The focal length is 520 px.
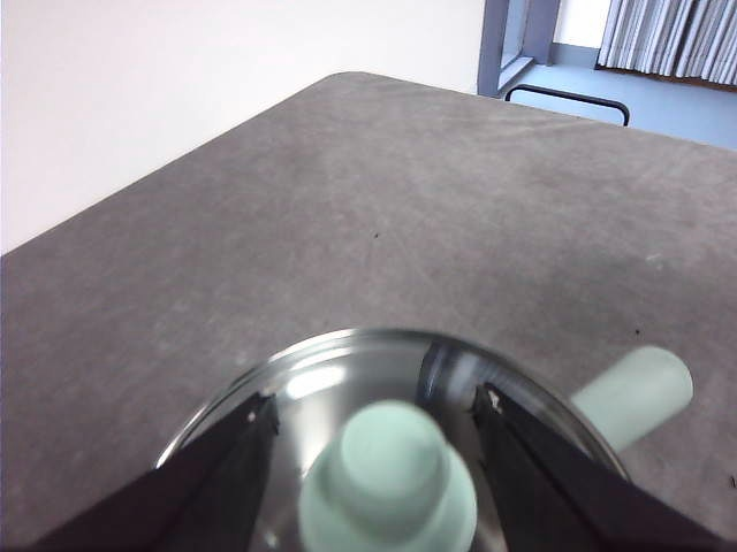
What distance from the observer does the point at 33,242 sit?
1.687 feet

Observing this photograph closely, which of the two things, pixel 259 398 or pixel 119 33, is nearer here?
pixel 259 398

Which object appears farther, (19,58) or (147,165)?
(147,165)

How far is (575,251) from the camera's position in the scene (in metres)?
0.493

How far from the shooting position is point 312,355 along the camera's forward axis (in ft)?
0.693

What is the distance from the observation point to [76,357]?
0.403 m

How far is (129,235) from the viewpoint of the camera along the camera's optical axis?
52.0cm

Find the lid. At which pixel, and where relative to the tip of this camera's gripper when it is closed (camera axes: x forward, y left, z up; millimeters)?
(386, 461), offset (1, -2, -20)

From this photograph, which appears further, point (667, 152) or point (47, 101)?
point (667, 152)

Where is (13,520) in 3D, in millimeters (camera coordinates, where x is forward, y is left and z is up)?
(307, 215, -144)

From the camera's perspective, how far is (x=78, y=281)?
1.541ft

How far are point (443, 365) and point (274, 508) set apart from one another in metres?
0.085

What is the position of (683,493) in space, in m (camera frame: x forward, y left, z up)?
(0.317, -0.185, -0.131)

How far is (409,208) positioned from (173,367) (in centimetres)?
28.1

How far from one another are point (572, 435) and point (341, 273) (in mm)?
315

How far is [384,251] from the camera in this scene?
49.7 centimetres

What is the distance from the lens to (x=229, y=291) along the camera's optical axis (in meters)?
0.456

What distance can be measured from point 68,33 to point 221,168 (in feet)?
0.637
